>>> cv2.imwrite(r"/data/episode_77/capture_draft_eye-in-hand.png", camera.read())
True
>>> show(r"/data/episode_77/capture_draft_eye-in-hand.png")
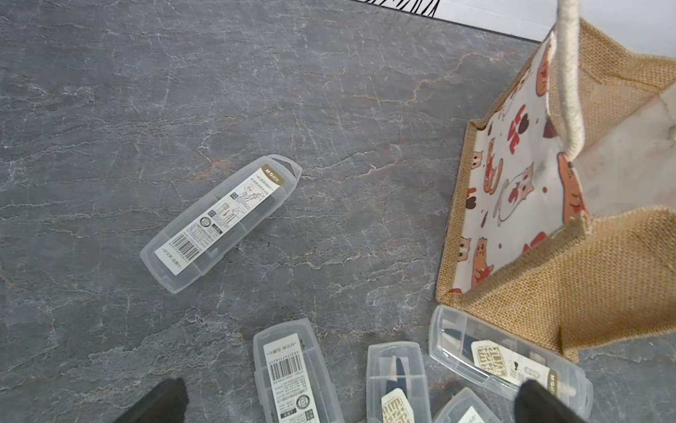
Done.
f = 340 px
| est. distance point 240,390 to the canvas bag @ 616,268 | 27 centimeters |
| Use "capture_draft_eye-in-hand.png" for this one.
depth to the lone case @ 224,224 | 27 centimeters |
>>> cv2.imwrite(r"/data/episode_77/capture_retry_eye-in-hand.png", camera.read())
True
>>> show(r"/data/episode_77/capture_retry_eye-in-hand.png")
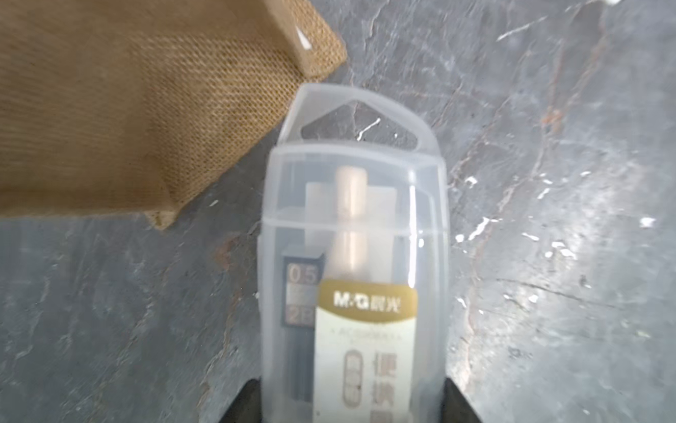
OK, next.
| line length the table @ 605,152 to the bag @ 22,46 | 23 centimeters |
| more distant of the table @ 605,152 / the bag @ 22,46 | The table |
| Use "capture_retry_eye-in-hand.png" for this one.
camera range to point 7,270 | 21 centimeters |
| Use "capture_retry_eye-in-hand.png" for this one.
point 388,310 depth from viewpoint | 7 centimeters |
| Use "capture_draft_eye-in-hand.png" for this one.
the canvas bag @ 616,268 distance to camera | 23 centimeters |
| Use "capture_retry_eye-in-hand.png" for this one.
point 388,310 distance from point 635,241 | 16 centimeters |
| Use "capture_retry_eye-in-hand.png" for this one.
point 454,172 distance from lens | 17 centimeters |
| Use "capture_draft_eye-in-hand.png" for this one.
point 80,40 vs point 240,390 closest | Point 240,390 |
